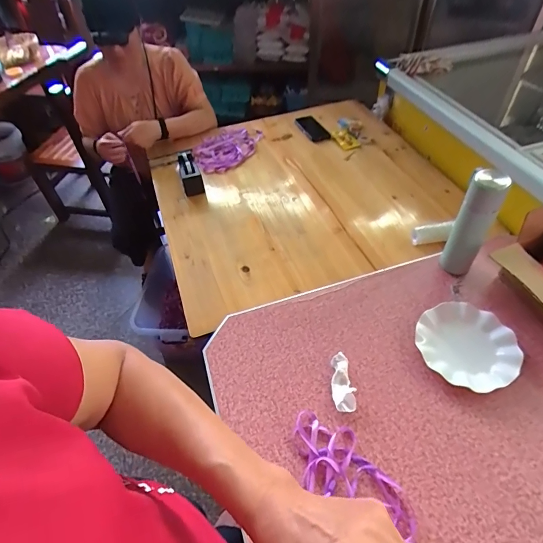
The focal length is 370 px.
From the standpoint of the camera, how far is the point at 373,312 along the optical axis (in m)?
0.783

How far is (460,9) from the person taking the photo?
5.018 feet

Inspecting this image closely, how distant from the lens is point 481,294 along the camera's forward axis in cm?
79.4

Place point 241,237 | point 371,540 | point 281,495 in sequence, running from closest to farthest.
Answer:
point 371,540 → point 281,495 → point 241,237

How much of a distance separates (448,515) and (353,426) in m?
0.178

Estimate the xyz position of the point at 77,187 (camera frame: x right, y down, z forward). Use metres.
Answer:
(-1.208, -0.522, 2.305)

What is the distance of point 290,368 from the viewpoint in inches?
28.25

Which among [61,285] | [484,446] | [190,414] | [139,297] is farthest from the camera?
[61,285]

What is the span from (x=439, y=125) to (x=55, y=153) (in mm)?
1903

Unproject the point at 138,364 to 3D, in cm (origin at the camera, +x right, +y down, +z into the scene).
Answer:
(-13.4, 9.4, 37.3)

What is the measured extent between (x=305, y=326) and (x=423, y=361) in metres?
0.235

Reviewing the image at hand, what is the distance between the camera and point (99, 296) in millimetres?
1762

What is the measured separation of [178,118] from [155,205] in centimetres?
82.5

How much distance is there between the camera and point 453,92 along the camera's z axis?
1.271m

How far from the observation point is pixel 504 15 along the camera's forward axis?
61.26 inches

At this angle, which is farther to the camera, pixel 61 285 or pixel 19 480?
pixel 61 285

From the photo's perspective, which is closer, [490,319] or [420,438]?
[420,438]

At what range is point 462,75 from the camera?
3.980 ft

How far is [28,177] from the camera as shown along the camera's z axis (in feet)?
7.737

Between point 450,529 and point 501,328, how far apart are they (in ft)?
1.205

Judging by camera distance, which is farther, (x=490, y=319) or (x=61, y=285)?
(x=61, y=285)

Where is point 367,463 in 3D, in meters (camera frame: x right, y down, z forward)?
(0.154, 0.309, 0.596)

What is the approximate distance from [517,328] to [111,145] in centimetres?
123.1
